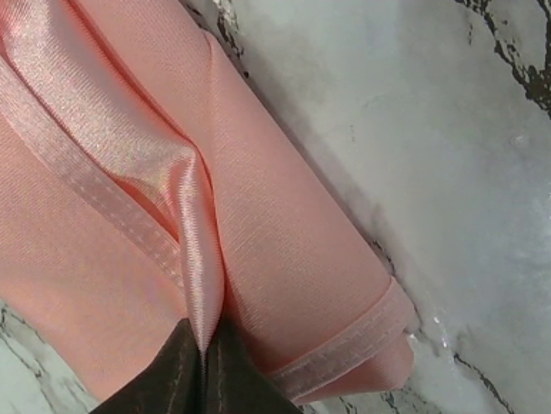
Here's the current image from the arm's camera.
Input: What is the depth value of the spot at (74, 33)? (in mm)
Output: 121 mm.
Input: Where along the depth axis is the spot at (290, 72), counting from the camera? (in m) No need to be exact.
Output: About 0.12 m from the camera.
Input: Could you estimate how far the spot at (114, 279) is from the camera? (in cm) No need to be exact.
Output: Looks like 14 cm.
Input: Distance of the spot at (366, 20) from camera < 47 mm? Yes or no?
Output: No
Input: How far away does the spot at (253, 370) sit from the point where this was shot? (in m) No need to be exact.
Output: Around 0.10 m.
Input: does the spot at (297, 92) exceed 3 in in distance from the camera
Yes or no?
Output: Yes
